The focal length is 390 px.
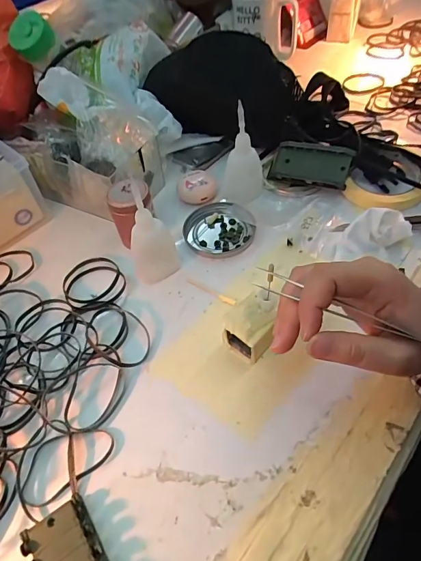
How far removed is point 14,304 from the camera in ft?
1.338

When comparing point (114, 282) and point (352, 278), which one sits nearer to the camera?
point (352, 278)

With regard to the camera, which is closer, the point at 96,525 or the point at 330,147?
the point at 96,525

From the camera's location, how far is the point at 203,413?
31.5 centimetres

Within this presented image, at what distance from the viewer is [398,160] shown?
1.535 ft

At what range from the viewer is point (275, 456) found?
29.2 cm

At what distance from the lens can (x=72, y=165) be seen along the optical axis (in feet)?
1.391

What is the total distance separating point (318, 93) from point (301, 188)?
0.211 metres

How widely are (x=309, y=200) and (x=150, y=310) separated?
0.214 meters

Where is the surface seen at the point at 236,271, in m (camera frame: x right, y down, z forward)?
(0.027, -0.009, 0.408)

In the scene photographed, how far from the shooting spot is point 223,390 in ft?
1.073

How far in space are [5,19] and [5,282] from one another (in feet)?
1.035

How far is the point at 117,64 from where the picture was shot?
500mm

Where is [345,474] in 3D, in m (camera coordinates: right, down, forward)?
(0.097, 0.139, 0.280)

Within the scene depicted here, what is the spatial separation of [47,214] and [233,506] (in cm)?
37.7

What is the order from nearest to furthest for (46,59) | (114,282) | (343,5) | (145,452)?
(145,452) → (114,282) → (46,59) → (343,5)

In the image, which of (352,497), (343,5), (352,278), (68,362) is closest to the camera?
(352,278)

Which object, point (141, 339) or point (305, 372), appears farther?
point (141, 339)

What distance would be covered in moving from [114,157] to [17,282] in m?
0.173

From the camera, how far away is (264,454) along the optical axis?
29.3cm

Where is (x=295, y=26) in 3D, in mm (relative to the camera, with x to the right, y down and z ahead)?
(148, -443, 683)

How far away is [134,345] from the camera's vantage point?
35.9 centimetres

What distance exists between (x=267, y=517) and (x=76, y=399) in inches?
7.02
